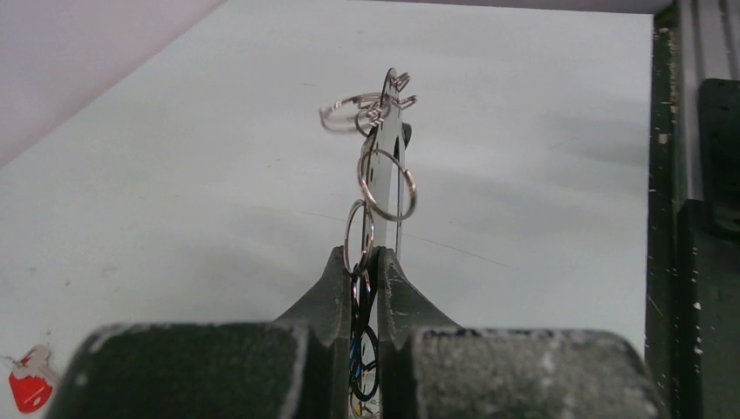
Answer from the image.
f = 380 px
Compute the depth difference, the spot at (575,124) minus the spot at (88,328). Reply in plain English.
The depth of the spot at (575,124) minus the depth of the spot at (88,328) comes out to 3.0 inches.
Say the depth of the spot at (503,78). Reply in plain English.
The camera is separated from the spot at (503,78) by 17.6 inches.
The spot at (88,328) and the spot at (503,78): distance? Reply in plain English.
The estimated distance from the spot at (503,78) to the spot at (88,328) is 19.2 inches.
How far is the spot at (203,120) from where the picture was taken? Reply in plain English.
The z-distance from the camera to the spot at (203,120) is 18.7 inches.
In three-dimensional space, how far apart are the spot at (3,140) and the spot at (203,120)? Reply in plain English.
The distance separating the spot at (3,140) and the spot at (203,120) is roughly 9.9 inches.
